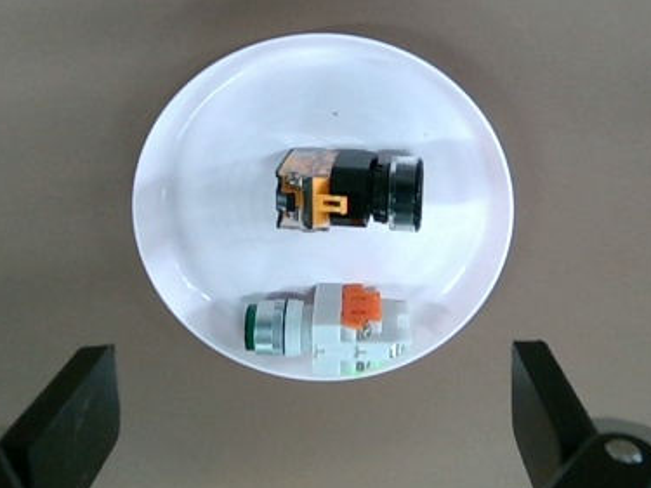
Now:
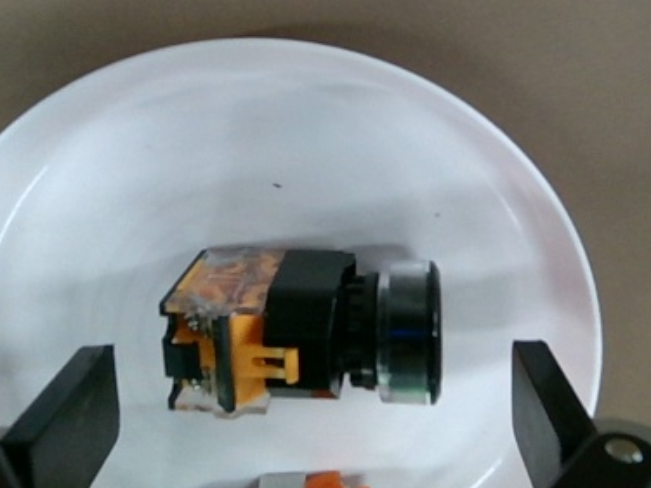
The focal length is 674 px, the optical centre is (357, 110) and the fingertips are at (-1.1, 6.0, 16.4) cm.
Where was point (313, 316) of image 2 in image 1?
[356, 180]
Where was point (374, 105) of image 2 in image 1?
[392, 71]
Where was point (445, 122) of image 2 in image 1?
[432, 83]
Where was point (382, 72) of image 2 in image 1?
[397, 54]
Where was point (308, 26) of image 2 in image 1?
[356, 26]
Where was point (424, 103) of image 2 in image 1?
[421, 72]
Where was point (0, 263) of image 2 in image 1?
[180, 150]
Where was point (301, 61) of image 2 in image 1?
[352, 45]
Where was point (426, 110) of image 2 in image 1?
[421, 76]
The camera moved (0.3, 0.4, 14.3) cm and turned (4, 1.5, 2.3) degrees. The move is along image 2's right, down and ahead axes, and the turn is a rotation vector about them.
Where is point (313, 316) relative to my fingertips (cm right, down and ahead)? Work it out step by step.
Same point in image 1: (356, 180)
Lens distortion: small
Without the rotation = (356, 180) rotated by (-4, -1.5, -2.3) degrees = (342, 228)
Shift in y = 228 - 316 = -88 px
Pixels from centre = 228 - 110 = 118 px
Depth = (focal length × move down - pixels from centre × move ahead) / shift = (674 × 0.4 - 118 × 14.3) / (-88) = (269.6 - 1687.4) / (-88) = -1417.8 / (-88) = 16.1 cm
Right of the camera = (x - centre x) × depth / focal length = (313 - 357) × 16.1 / 674 = -1.1 cm
Down from the camera = (y - centre y) × depth / focal length = (316 - 110) × 16.1 / 674 = 4.9 cm
From the fingertips = (right, down, depth) - fingertips = (-1.1, 4.9, 16.1) - (-1.1, 6.0, 16.4) = (0.0, -1.1, -0.3) cm
Would closing now pinch that exact spot? maybe
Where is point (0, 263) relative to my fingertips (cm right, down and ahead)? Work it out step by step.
Same point in image 1: (180, 150)
Lens distortion: small
Without the rotation = (180, 150) rotated by (-4, -1.5, -2.3) degrees = (162, 206)
Shift in x = 162 - 0 = 162 px
Pixels from centre = 162 - 357 = -195 px
Depth = (focal length × move right - pixels from centre × move ahead) / shift = (674 × 0.3 - (-195) × 14.3) / 162 = (202.2 - (-2788.5)) / 162 = 2990.7 / 162 = 18.5 cm
Right of the camera = (x - centre x) × depth / focal length = (0 - 357) × 18.5 / 674 = -9.8 cm
Down from the camera = (y - centre y) × depth / focal length = (263 - 110) × 18.5 / 674 = 4.2 cm
From the fingertips = (right, down, depth) - fingertips = (-9.8, 4.2, 18.5) - (-1.1, 6.0, 16.4) = (-8.7, -1.8, 2.1) cm
Would closing now pinch that exact spot? no
